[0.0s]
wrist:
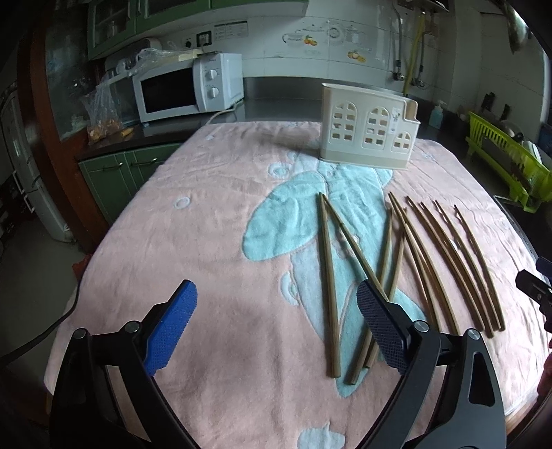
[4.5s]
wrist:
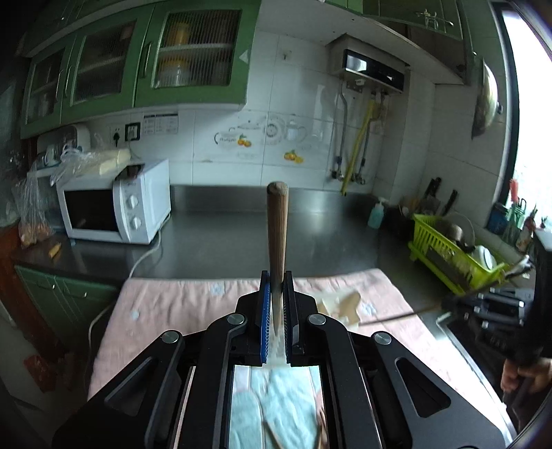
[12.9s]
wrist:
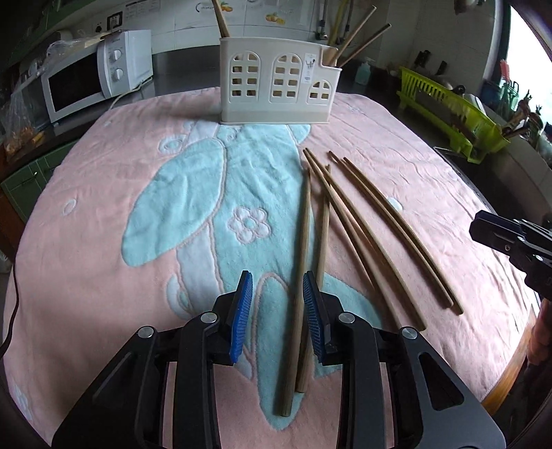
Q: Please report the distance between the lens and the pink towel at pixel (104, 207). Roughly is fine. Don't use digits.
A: seventeen centimetres
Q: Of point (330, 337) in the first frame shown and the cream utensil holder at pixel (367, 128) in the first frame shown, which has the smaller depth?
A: point (330, 337) in the first frame shown
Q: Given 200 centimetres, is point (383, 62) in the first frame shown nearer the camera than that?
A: yes
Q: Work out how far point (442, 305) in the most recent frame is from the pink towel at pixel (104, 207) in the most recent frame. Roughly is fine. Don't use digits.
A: thirty-six centimetres
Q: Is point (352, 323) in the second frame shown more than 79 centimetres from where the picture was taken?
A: no
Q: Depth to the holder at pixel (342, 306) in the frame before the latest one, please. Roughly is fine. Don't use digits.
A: thirty-seven centimetres
